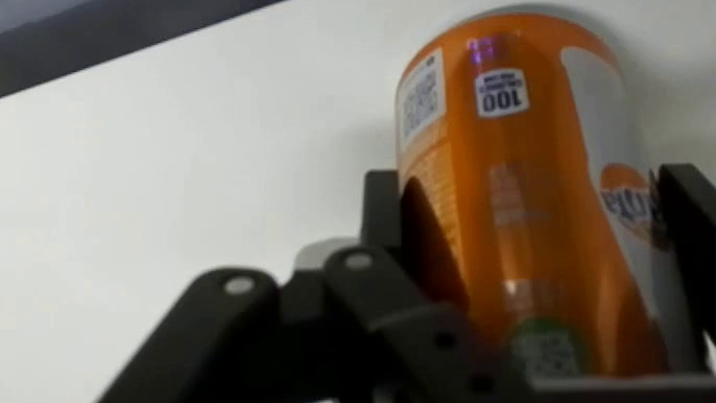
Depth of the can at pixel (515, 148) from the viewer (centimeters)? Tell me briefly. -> 14.4 cm.
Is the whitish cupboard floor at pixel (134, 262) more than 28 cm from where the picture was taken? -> Nope.
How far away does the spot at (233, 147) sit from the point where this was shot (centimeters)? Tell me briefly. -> 19.5 cm, roughly.
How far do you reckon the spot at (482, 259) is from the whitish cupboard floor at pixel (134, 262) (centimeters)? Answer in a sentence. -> That's roughly 11.6 cm.
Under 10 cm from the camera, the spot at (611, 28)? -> Nope.
